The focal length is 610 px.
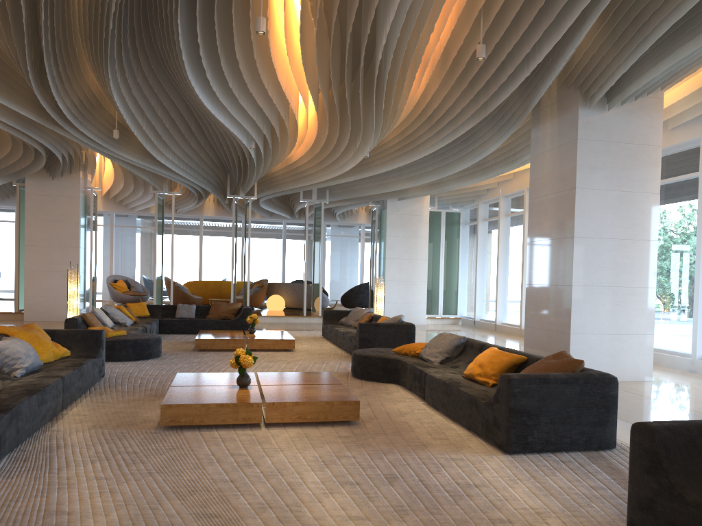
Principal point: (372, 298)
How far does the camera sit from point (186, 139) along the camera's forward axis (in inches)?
483

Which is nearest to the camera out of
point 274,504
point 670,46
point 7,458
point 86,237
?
point 274,504

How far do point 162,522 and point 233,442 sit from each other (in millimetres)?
1482

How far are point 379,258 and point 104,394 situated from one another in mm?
12199

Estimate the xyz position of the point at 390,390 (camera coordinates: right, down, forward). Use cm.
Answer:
(21, 104, 687)

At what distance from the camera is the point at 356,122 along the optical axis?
36.0 ft

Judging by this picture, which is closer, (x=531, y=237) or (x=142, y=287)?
(x=531, y=237)

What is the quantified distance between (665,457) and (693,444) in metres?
0.18

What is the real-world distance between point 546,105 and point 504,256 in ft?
24.1

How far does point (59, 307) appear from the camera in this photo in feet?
50.0

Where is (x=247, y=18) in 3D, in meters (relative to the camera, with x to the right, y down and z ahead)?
(-1.60, -3.60, 7.82)

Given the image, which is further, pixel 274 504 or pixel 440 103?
pixel 440 103

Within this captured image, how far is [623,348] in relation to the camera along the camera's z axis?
8.02 metres

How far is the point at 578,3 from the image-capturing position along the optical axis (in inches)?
199

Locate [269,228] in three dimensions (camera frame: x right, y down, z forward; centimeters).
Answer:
(-405, -274, 2391)

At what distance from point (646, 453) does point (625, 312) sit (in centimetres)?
552

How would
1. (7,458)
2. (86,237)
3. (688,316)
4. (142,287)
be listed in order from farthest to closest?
(142,287) → (86,237) → (688,316) → (7,458)

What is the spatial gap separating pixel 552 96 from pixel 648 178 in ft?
5.60

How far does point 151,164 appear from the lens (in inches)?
507

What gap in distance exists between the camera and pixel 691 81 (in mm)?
8279

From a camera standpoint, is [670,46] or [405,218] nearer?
[670,46]

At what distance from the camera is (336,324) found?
12.6m

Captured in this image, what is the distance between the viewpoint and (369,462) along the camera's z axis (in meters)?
4.11
